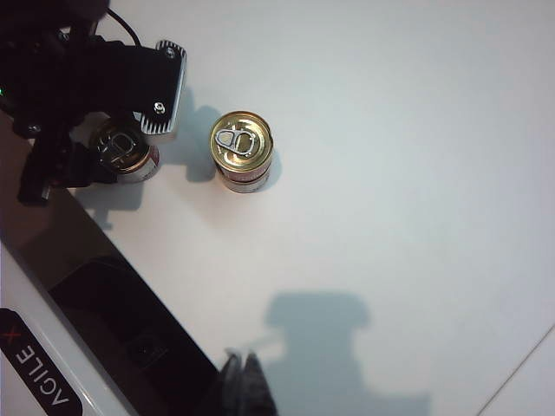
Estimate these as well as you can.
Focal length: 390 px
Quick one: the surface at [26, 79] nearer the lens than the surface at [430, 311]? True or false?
true
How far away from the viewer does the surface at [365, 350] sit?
Estimated at 36.5 cm.
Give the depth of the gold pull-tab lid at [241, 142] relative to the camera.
Roughly 29.4 cm.
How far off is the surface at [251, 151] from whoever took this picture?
Its depth is about 29.4 cm.
